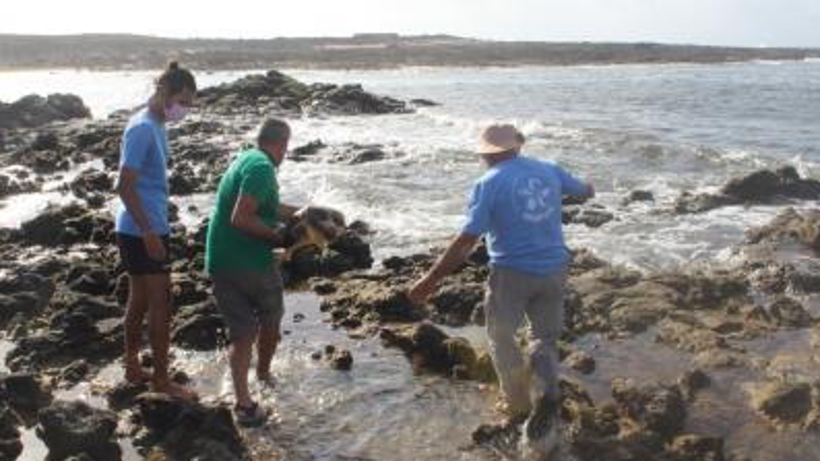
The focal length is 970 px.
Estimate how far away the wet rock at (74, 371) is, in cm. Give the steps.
Endpoints: (59, 377), (89, 363)
Real span ≈ 28.2 cm
Apparent span = √((89 − 59)² + (377 − 363)²) = 33 px
Depth = focal length × real span / apparent span = 970 × 28.2 / 33 = 828.9 cm
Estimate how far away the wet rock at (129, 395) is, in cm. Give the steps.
Endpoints: (109, 407), (145, 381)
Real span ≈ 36.0 cm
Apparent span = √((145 − 109)² + (407 − 381)²) = 44 px
Depth = focal length × real span / apparent span = 970 × 36.0 / 44 = 793.6 cm
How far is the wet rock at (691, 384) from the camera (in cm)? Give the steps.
Endpoints: (680, 394), (707, 373)
Real span ≈ 27.8 cm
Apparent span = √((707 − 680)² + (394 − 373)²) = 34 px
Depth = focal length × real span / apparent span = 970 × 27.8 / 34 = 793.1 cm
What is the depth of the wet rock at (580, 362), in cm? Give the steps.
Endpoints: (565, 355), (596, 368)
Real span ≈ 28.4 cm
Apparent span = √((596 − 565)² + (368 − 355)²) = 34 px
Depth = focal length × real span / apparent span = 970 × 28.4 / 34 = 810.2 cm
